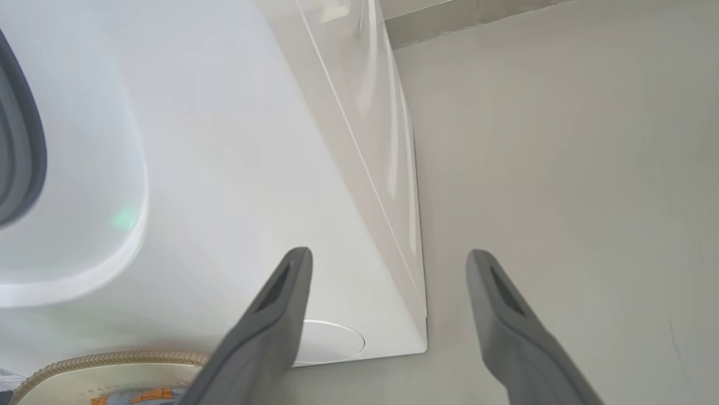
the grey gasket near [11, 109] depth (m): 0.207
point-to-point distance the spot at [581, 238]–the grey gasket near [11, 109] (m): 0.507
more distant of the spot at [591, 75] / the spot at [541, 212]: spot at [591, 75]
